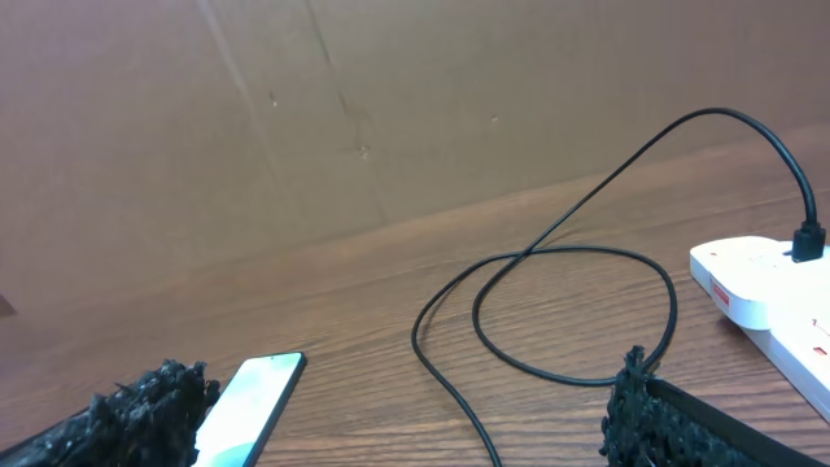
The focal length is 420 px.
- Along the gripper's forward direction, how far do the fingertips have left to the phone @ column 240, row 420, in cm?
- 18.8 cm.
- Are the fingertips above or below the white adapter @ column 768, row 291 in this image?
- The fingertips appear below the white adapter @ column 768, row 291 in the image.
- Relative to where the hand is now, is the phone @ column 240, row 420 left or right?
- Left, no doubt.
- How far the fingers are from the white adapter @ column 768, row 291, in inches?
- roughly 10.4 in
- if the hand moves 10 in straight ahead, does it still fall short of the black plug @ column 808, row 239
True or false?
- false
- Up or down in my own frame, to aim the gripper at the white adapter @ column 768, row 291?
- You'd move down.
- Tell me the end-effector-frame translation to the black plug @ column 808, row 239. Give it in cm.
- The gripper should go 23.7 cm to the right, 3.7 cm down and 15.5 cm forward.
